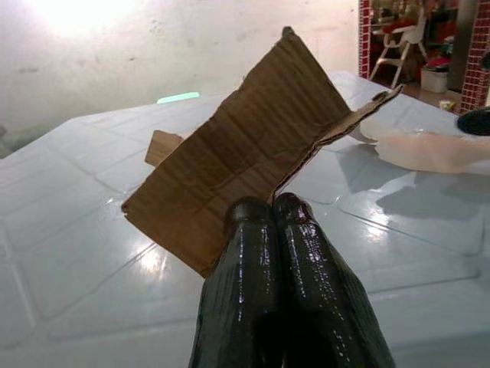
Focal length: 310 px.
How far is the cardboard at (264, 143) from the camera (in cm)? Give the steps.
True size ~ 10.9 cm
Edge pixels: (166, 248), (327, 77)
Size in pixels = sqrt((327 - 166)**2 + (248 - 77)**2) = 235 px
Distance from the camera = focal length * true size / size in pixels = 310 * 10.9 / 235 = 14.4 cm
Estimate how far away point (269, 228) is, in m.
0.08
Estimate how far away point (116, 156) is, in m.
0.47
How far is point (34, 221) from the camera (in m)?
0.32
